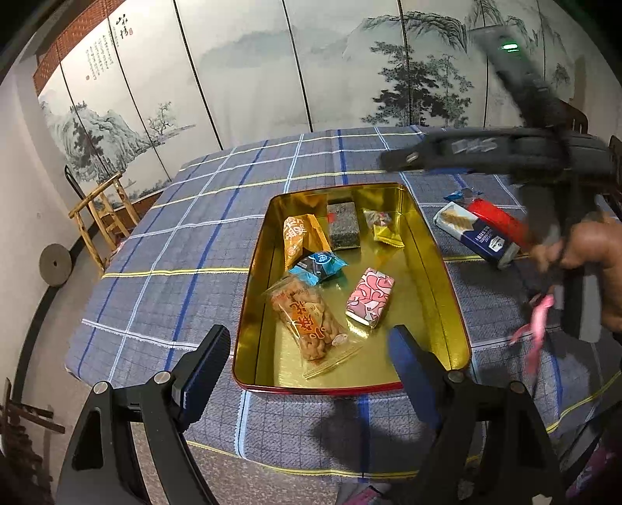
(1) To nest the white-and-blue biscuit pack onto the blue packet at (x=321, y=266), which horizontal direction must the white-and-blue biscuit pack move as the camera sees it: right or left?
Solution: Left.
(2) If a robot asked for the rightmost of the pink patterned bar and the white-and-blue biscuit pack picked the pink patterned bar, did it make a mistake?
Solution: Yes.
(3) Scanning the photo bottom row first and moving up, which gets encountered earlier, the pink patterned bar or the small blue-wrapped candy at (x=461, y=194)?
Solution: The pink patterned bar.
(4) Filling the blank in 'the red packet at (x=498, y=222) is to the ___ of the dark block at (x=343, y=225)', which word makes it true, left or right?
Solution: Right.
